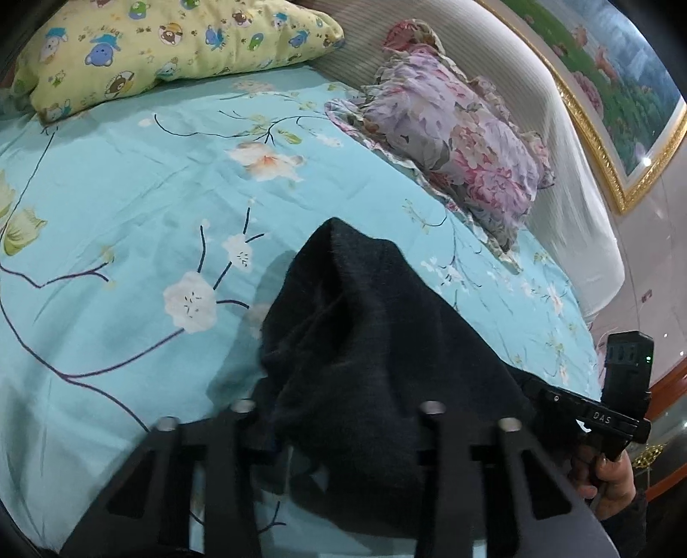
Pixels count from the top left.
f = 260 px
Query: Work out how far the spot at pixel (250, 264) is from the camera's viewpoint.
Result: Approximately 13.6 centimeters.
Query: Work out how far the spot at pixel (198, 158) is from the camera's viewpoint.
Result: Approximately 15.1 centimeters.
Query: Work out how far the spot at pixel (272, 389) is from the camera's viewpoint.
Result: Approximately 9.9 centimeters.
